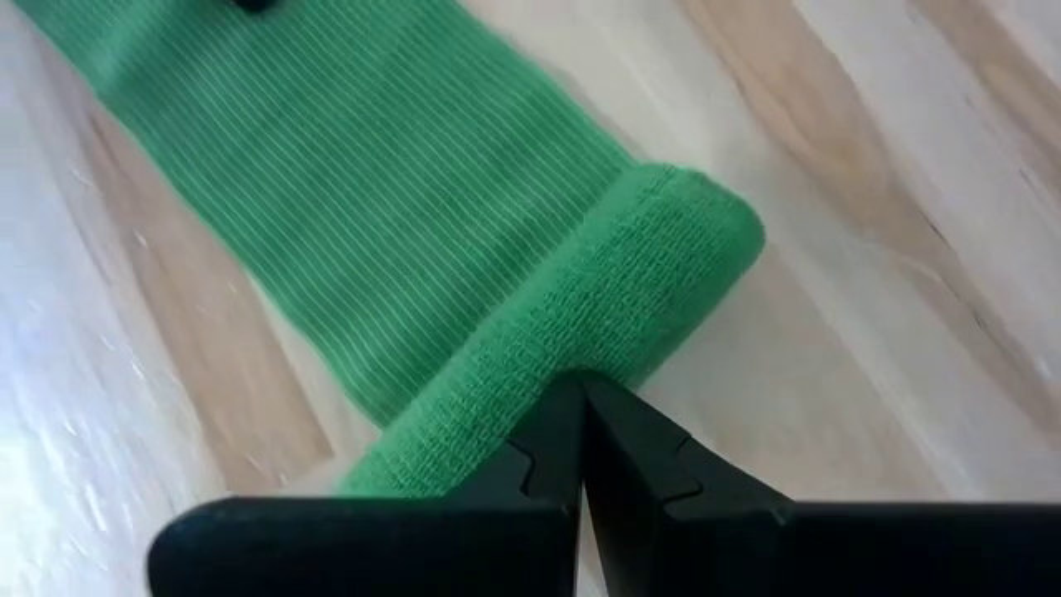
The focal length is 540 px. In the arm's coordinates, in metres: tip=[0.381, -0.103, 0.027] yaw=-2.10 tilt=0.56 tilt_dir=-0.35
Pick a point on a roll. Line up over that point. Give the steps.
Roll: pixel (614, 299)
Spot straight below the gripper: (587, 400)
Gap right in the picture ≈ 0.007 m
Gap up in the picture ≈ 0.020 m
Picture right, in the arm's axes = (cos(yaw), sin(yaw)) = (cos(-2.10), sin(-2.10)) = (-0.505, -0.863)
Picture up, in the arm's axes = (-sin(yaw), cos(yaw)) = (0.863, -0.505)
Move = gap right × picture right + gap up × picture up = 0.007 × (-0.505, -0.863) + 0.020 × (0.863, -0.505) = (0.014, -0.016) m
Target = tip + move = (0.381, -0.103) + (0.014, -0.016) = (0.395, -0.119) m
Length of the move = √(0.014² + (-0.016)²) = 0.021 m
Already lined up (within 0.02 m)? 0.021 ≥ 0.02, so no
